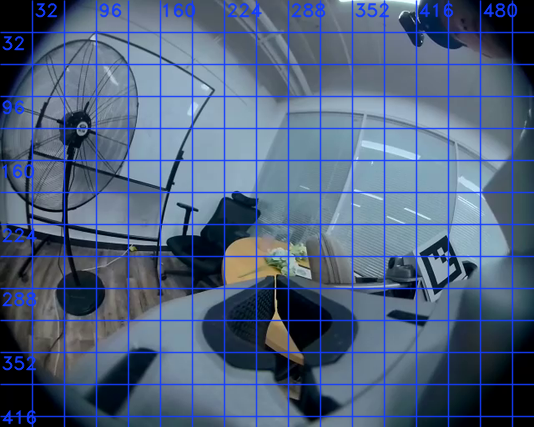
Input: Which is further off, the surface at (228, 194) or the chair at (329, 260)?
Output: The surface at (228, 194)
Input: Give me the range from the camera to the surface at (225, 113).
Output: 117.3 cm
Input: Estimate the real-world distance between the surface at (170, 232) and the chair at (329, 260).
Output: 160.4 cm
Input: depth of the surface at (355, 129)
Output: 104.3 cm
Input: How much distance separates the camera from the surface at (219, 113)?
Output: 112.5 cm
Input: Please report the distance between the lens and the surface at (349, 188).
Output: 103.3 cm
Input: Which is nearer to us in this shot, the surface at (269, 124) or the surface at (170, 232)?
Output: The surface at (170, 232)
